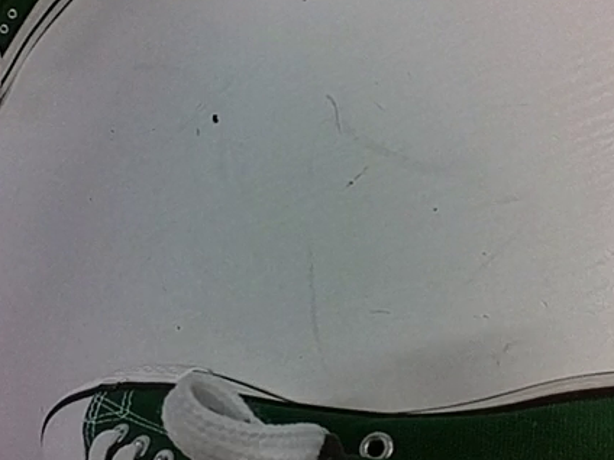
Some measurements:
Point [160, 12] lies at roughly 278 mm from the camera.
From the camera's viewpoint, the farther of point [167, 115] and point [611, 210] is point [167, 115].
Looking through the camera, point [145, 64] is about 272 mm away.
Comparing point [480, 381] and point [142, 232], the smaller distance from the camera belongs to point [480, 381].
Measured from the camera, point [533, 313] is 133 mm away.
